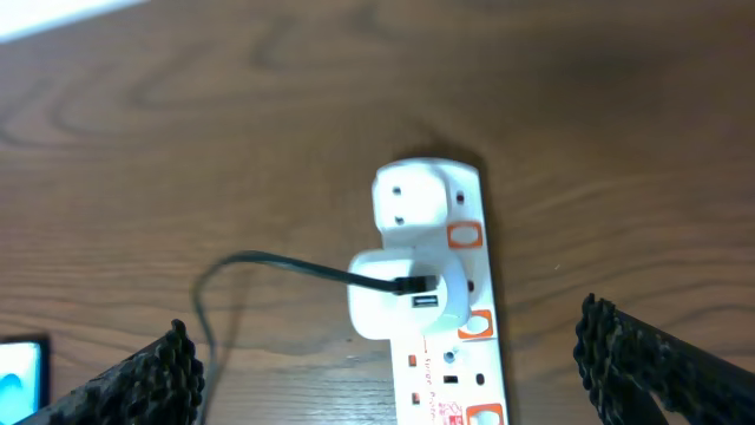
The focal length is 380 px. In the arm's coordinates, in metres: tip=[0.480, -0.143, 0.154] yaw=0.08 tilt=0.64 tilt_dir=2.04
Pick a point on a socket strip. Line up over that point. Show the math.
Socket strip: pixel (446, 361)
Spot straight below the gripper: (432, 309)
Offset right in the image ≈ 0.004 m
Offset up in the image ≈ -0.032 m
Image right, in the arm's axes = (cos(yaw), sin(yaw)) = (cos(0.08), sin(0.08)) = (0.997, 0.080)
Image up, in the arm's axes = (-sin(yaw), cos(yaw)) = (-0.080, 0.997)
Move = offset right × image right + offset up × image up = 0.004 × (0.997, 0.080) + (-0.032) × (-0.080, 0.997) = (0.007, -0.032) m
Goal = tip + move = (0.480, -0.143) + (0.007, -0.032) = (0.487, -0.175) m
Length of the move = √(0.007² + (-0.032)²) = 0.033 m
Lined up to begin with (within 0.02 m)? 0.033 ≥ 0.02, so no
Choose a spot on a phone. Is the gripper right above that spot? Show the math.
Phone: pixel (25, 350)
Spot straight below the gripper: (432, 309)
Offset right in the image ≈ -0.381 m
Offset up in the image ≈ -0.054 m
Image right, in the arm's axes = (cos(yaw), sin(yaw)) = (cos(0.08), sin(0.08)) = (0.997, 0.080)
Image up, in the arm's axes = (-sin(yaw), cos(yaw)) = (-0.080, 0.997)
Move = offset right × image right + offset up × image up = -0.381 × (0.997, 0.080) + (-0.054) × (-0.080, 0.997) = (-0.376, -0.084) m
Goal = tip + move = (0.480, -0.143) + (-0.376, -0.084) = (0.104, -0.227) m
Length of the move = √((-0.376)² + (-0.084)²) = 0.385 m
Lined up (within 0.02 m)? 0.385 ≥ 0.02, so no
